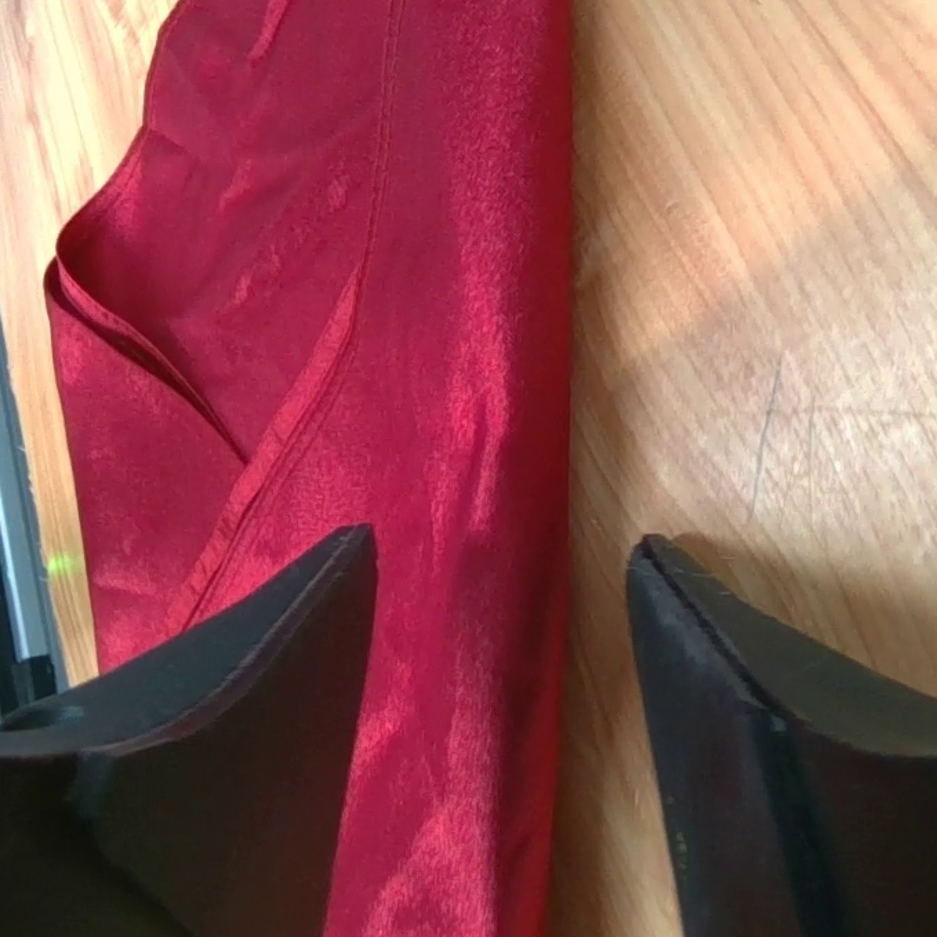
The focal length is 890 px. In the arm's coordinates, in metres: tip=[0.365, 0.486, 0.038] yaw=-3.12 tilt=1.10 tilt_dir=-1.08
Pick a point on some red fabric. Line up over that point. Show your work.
Red fabric: at (309, 272)
Spot straight below the gripper: (528, 540)
Offset right in the image ~ -0.082 m
Offset up in the image ~ 0.062 m
Image right, in the arm's axes = (cos(yaw), sin(yaw)) = (cos(-3.12), sin(-3.12)) = (-1.000, -0.022)
Image up, in the arm's axes = (-sin(yaw), cos(yaw)) = (0.022, -1.000)
Move = offset right * image right + offset up * image up = -0.082 * (-1.000, -0.022) + 0.062 * (0.022, -1.000) = (0.083, -0.060) m
Target = tip + move = (0.365, 0.486) + (0.083, -0.060) = (0.448, 0.426) m
Distance to move = sqrt(0.083**2 + (-0.060)**2) = 0.102 m
Lined up before moving (within 0.02 m)? 0.102 >= 0.02, so no
